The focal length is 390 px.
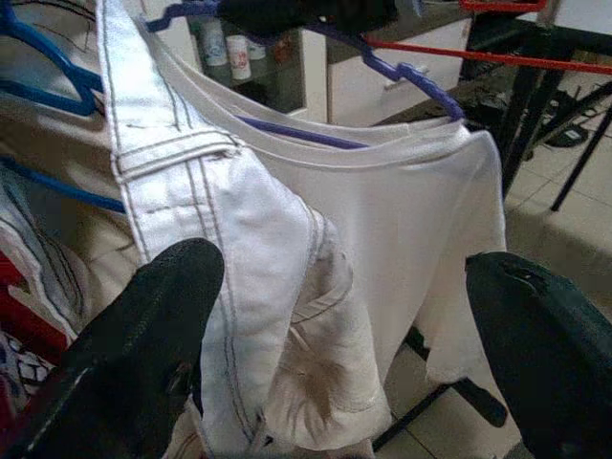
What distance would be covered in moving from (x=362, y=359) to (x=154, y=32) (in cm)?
27.5

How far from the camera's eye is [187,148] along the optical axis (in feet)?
0.431

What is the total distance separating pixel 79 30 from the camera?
17.6 centimetres

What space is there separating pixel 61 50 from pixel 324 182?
0.192m

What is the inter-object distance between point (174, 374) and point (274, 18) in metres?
0.217

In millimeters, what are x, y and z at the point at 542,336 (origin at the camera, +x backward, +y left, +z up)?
(-73, -44, -20)

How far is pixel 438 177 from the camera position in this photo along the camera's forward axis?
0.978 feet

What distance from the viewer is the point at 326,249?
0.621 ft

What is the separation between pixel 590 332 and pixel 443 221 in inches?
10.60

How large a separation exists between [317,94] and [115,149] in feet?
2.690

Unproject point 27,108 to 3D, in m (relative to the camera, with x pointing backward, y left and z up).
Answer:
(-0.179, 0.131, 0.057)

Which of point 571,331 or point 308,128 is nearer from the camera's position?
point 571,331

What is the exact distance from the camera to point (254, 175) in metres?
0.140

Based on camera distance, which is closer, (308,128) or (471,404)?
(308,128)

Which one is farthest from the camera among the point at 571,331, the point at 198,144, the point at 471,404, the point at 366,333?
the point at 471,404

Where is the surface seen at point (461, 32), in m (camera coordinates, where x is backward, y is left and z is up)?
(-1.131, -0.444, 0.582)

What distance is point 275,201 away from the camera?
148 millimetres

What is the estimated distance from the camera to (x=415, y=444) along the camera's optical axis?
83.1 centimetres

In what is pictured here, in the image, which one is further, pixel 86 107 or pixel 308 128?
pixel 308 128

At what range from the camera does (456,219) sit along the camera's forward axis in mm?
324

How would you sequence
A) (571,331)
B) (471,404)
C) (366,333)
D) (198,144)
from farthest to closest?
(471,404)
(366,333)
(198,144)
(571,331)

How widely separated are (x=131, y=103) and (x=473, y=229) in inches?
10.86

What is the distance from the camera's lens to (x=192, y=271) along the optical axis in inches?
3.38
